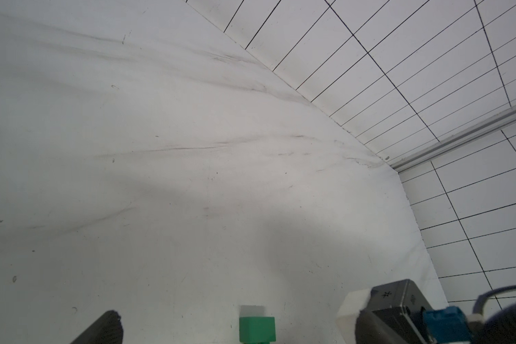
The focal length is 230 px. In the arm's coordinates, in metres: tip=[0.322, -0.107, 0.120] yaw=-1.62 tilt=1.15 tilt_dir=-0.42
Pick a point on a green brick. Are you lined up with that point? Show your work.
Green brick: at (255, 328)
Spot straight below the gripper: (145, 330)
Gap right in the image: about 0.093 m
Gap up in the image: about 0.003 m
Image right, in the arm's axes = (cos(yaw), sin(yaw)) = (cos(-1.62), sin(-1.62)) = (-0.049, -0.999)
Image up, in the arm's axes = (-sin(yaw), cos(yaw)) = (0.999, -0.049)
Move = gap right * image right + gap up * image up = 0.093 * (-0.049, -0.999) + 0.003 * (0.999, -0.049) = (-0.002, -0.093) m
Target = tip + move = (0.322, -0.107) + (-0.002, -0.093) = (0.320, -0.200) m
Distance to move = sqrt((-0.002)^2 + (-0.093)^2) = 0.093 m
Lined up (within 0.02 m)? 0.093 >= 0.02, so no
